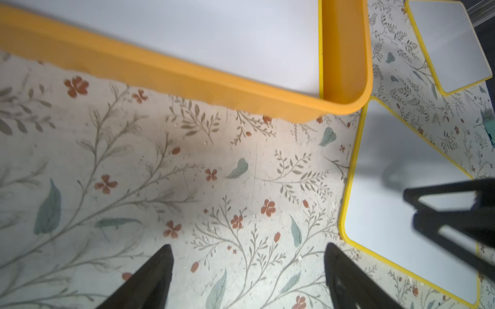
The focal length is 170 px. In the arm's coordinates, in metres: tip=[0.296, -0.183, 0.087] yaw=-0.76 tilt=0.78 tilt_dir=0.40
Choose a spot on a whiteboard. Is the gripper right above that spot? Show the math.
Whiteboard: pixel (399, 162)
Spot straight below the gripper: (218, 229)
Gap right in the picture: about 0.281 m
Gap up in the picture: about 0.076 m
Picture right, in the arm's axes = (cos(yaw), sin(yaw)) = (cos(-0.76), sin(-0.76)) = (0.725, -0.689)
Picture up, in the arm's axes = (-sin(yaw), cos(yaw)) = (0.689, 0.725)
Move = gap right * picture right + gap up * picture up = 0.281 * (0.725, -0.689) + 0.076 * (0.689, 0.725) = (0.256, -0.139) m
Target = tip + move = (0.296, -0.183) + (0.256, -0.139) = (0.552, -0.322) m
Distance to move = sqrt(0.256^2 + (-0.139)^2) = 0.291 m
Lined up (within 0.02 m)? 0.291 >= 0.02, so no
